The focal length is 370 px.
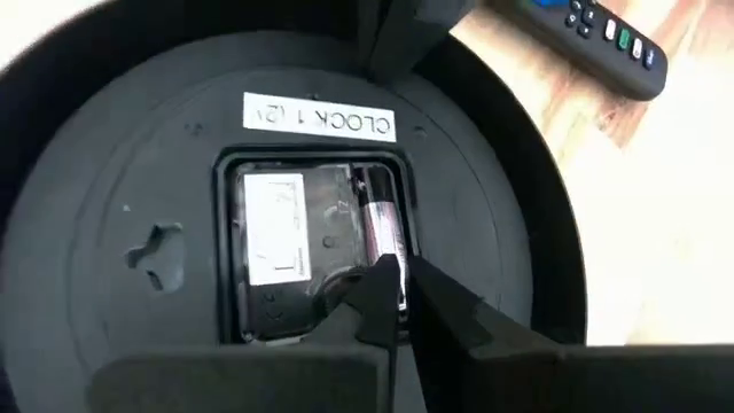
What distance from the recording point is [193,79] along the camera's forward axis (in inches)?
5.82

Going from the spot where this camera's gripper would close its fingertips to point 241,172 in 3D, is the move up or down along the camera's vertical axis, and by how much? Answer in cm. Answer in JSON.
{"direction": "up", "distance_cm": 3.3}

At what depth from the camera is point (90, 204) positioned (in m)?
0.12

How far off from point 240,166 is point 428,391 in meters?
0.10

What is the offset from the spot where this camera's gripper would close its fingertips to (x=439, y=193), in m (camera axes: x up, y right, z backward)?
(0.026, 0.021, -0.054)

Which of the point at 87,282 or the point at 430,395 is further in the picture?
the point at 87,282

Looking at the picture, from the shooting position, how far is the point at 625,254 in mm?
218

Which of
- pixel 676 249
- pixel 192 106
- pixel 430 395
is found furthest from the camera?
pixel 676 249

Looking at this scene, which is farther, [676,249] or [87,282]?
[676,249]

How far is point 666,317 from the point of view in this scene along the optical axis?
0.712ft

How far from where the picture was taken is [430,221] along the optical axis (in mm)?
159

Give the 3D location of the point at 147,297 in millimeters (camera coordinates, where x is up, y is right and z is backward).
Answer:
(-29, -72, -119)

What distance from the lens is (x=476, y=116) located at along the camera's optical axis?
6.87 inches

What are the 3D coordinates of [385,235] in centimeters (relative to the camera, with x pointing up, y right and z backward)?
(-1.0, 0.6, -14.4)

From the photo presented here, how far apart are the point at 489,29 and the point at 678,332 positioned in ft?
0.69

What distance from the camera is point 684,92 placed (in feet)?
0.90

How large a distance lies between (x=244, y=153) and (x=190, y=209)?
2.8cm

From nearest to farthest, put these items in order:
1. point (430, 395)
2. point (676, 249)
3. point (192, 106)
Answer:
1. point (430, 395)
2. point (192, 106)
3. point (676, 249)

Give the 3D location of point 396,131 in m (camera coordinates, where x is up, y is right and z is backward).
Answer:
(0.034, 0.011, -0.163)

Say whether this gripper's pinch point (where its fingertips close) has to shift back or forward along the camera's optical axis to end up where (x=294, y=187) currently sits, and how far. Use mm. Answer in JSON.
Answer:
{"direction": "forward", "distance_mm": 32}

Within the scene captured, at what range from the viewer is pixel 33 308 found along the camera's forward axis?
0.353 ft

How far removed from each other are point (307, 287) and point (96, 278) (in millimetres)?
67

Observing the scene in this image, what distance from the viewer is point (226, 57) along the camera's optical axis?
154mm

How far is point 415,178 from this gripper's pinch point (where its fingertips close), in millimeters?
62

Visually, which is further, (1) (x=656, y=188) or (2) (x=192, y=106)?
(1) (x=656, y=188)

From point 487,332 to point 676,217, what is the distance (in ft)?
0.84

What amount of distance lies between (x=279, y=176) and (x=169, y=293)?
0.180ft
